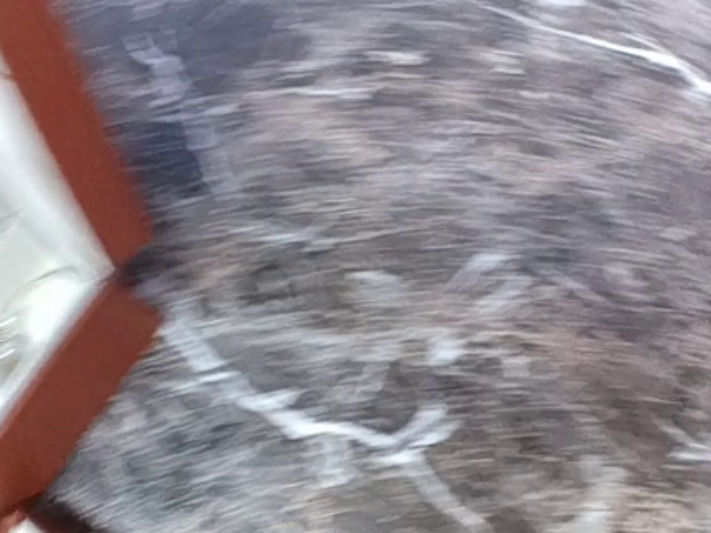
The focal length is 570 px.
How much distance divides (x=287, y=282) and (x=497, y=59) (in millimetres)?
166

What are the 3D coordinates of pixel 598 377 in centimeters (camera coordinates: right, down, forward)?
(10.4, 4.6, 22.7)

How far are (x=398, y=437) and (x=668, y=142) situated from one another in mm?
198

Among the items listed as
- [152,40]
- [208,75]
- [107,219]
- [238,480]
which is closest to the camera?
[107,219]

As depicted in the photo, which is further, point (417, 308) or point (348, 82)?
point (348, 82)

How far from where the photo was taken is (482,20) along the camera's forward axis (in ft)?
1.01

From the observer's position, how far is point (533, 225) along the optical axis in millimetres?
257

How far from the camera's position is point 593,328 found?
9.24 inches

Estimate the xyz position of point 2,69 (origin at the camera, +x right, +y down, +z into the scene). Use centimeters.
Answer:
(-9.7, -5.6, 13.1)

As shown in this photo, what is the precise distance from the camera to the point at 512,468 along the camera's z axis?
0.22 metres

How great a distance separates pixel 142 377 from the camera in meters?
0.26

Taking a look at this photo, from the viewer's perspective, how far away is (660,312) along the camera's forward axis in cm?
23.2

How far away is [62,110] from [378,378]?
164 mm

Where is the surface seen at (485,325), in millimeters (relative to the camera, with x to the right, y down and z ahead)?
(56, 25, 243)

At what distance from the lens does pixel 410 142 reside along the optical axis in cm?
28.3

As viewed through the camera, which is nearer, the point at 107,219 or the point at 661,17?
the point at 107,219

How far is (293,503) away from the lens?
22.7 cm

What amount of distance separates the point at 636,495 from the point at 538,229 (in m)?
0.13

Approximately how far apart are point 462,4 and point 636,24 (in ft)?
0.35

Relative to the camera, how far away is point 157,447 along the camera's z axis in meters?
0.24

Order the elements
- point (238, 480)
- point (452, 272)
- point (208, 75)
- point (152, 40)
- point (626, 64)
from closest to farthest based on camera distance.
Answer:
point (238, 480), point (452, 272), point (626, 64), point (208, 75), point (152, 40)

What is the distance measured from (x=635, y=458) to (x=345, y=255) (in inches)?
6.25

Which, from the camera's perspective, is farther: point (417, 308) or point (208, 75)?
point (208, 75)
